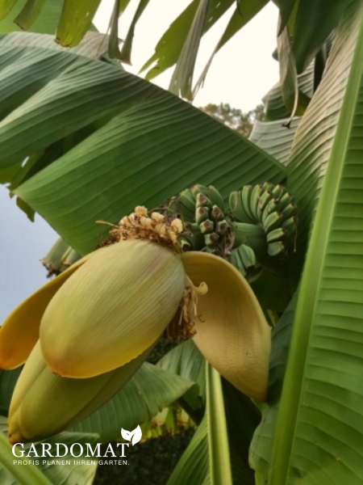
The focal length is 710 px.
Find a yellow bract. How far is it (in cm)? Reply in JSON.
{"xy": [230, 325], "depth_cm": 105.2}
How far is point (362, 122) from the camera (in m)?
1.233
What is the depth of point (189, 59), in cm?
145.5
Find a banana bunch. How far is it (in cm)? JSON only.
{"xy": [266, 214], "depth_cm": 123.7}
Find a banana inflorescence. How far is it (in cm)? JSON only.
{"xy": [148, 304], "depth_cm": 91.8}
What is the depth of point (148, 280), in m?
0.932
